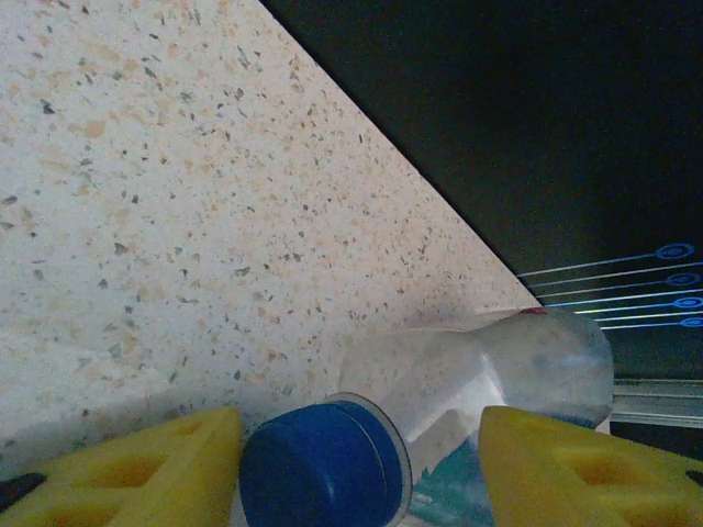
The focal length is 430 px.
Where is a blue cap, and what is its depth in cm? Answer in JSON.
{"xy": [325, 466], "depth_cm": 7.9}
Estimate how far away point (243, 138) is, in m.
0.12
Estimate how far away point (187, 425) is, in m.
0.08
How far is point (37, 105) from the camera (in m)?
0.09
